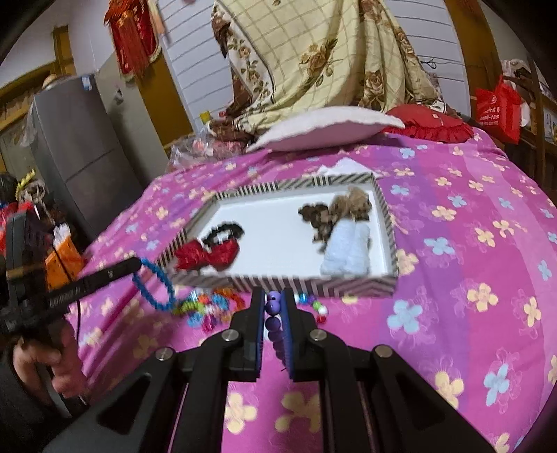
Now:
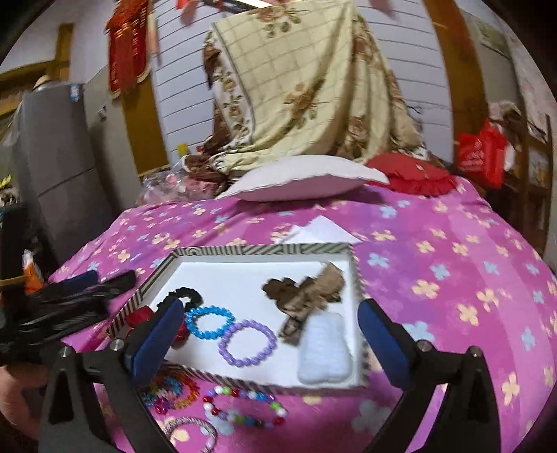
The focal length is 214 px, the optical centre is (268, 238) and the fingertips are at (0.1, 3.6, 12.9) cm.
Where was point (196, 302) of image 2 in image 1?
[238, 232]
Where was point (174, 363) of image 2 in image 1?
[223, 276]
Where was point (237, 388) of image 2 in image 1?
[281, 292]
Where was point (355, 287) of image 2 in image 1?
[380, 205]
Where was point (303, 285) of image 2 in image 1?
[333, 204]
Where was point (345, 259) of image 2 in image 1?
[370, 187]
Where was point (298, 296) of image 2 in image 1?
[330, 215]
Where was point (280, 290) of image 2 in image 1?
[314, 212]
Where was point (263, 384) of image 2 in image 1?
[305, 278]
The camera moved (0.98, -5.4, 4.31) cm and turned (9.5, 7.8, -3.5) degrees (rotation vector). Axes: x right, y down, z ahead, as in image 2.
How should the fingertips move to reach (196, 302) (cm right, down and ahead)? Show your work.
Same point in image 1: (238, 232)
Lens distortion: too large to triangulate
Depth by eye ~ 30.1 cm
Right of the camera ~ -10.8 cm
Down from the camera ~ 9.7 cm
Offset = (right, down, depth) - fingertips = (-10.8, 9.7, 30.1) - (0.1, 3.6, 12.9) = (-10.9, 6.1, 17.2) cm
Is that point where the fingertips would close? no
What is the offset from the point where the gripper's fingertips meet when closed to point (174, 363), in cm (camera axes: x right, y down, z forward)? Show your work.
Same point in image 1: (223, 276)
Lens distortion: too large to triangulate
Depth by eye ~ 18.0 cm
Right of the camera ~ -9.8 cm
Down from the camera ~ 13.1 cm
Offset = (right, down, depth) - fingertips = (-9.8, 13.1, 18.0) - (0.1, 3.6, 12.9) = (-9.9, 9.5, 5.1) cm
Is that point where the fingertips would close? no
